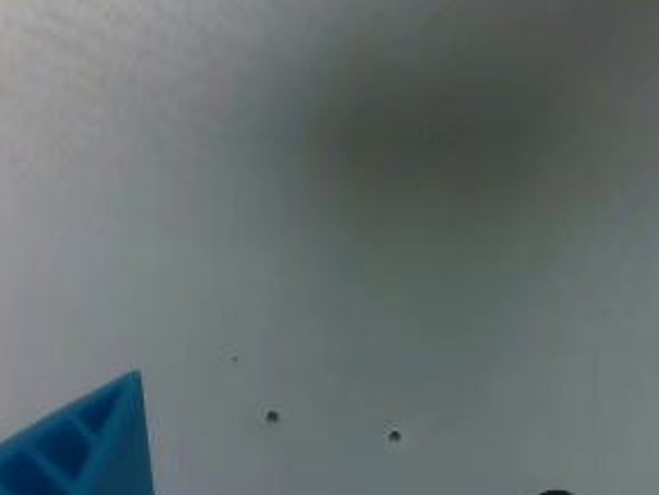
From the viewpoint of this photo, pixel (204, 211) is 29 cm away.
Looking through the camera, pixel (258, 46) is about 28 cm away.
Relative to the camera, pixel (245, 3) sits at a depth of 28 cm.
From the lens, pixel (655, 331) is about 30 cm away.
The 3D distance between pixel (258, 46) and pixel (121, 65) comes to 3 cm.
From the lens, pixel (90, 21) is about 28 cm away.
